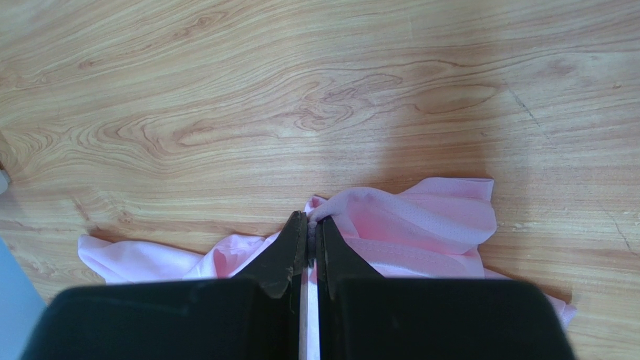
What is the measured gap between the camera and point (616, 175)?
7.12 inches

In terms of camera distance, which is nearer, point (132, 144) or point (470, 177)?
point (470, 177)

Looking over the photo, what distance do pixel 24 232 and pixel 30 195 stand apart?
4.48 inches

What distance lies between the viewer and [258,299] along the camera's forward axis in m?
0.039

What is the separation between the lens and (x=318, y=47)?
21.7 cm

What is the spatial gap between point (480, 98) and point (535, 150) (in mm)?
42

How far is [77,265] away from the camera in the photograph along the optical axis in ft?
1.710

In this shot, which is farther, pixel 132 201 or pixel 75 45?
pixel 132 201

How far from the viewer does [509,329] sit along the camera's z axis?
31 mm

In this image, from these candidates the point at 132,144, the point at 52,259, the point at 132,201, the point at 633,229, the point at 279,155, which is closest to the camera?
the point at 633,229

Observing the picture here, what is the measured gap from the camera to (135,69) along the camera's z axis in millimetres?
291

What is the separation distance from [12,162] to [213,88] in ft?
1.307

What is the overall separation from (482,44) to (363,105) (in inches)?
2.95

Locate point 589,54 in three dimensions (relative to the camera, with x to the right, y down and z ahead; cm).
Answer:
(13.0, -6.0, 16.4)

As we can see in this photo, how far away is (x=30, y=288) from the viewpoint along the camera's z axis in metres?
0.681

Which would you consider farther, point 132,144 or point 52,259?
point 52,259

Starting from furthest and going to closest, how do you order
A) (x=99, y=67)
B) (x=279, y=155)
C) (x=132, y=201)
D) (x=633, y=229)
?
(x=132, y=201)
(x=99, y=67)
(x=279, y=155)
(x=633, y=229)

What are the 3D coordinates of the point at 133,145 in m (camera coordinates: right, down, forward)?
(-0.187, -0.035, 0.336)

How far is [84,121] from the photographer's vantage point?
0.352 m

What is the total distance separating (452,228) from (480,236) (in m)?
0.017

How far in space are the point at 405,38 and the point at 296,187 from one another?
137mm

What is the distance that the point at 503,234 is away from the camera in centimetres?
22.0

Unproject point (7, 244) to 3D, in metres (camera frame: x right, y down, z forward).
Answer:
(-0.578, 0.118, 0.611)
